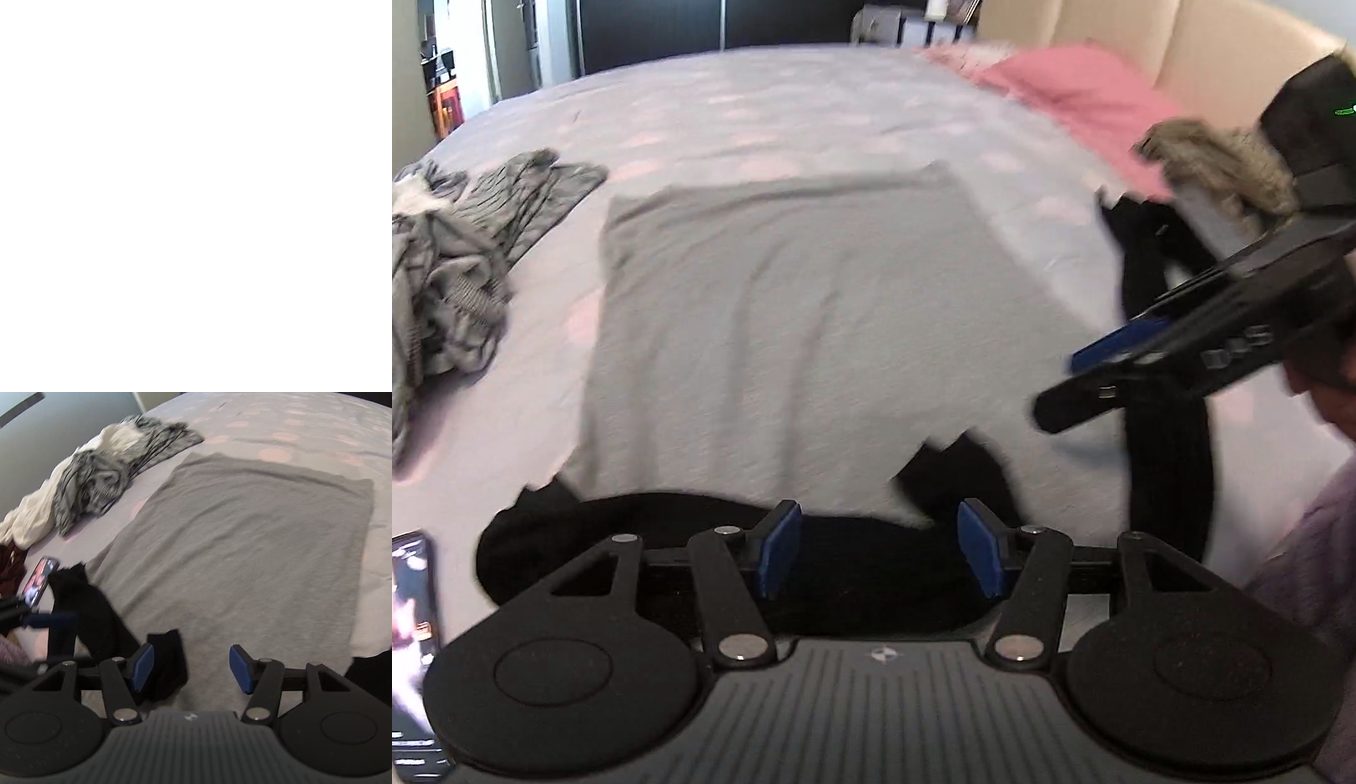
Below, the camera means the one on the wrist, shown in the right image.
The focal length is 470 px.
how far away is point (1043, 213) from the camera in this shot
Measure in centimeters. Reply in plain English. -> From where the picture was taken, point (1043, 213) is about 50.7 centimeters away.
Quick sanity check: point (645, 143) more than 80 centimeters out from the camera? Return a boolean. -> False
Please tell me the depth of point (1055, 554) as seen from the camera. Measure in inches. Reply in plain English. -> The range from the camera to point (1055, 554) is 3.5 inches.
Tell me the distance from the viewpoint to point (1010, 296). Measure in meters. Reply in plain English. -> The camera is separated from point (1010, 296) by 0.376 meters.
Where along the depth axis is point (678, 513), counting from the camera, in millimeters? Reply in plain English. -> Point (678, 513) has a depth from the camera of 205 millimeters.
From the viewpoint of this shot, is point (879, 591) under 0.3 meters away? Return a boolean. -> True
